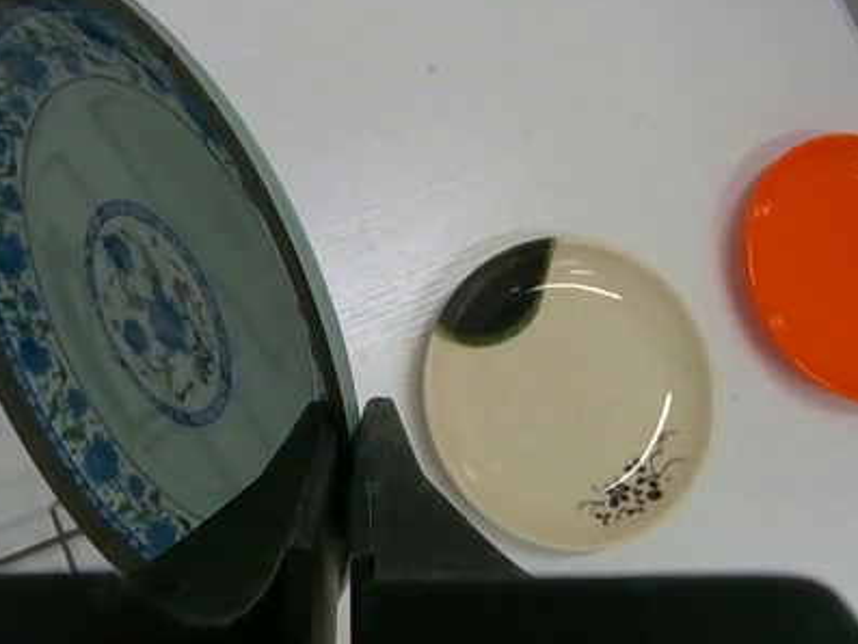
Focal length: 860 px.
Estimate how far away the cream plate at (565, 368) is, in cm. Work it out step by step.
Actual size ≈ 15.1 cm
Opposite edges: (499, 254), (639, 532)
Apparent size = sqrt((639 - 499)^2 + (532 - 254)^2) = 311 px
Depth = focal length * actual size / apparent size = 860 * 15.1 / 311 = 41.8 cm
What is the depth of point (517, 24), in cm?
46.2
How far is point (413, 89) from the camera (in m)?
0.441
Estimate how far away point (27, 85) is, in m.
0.170
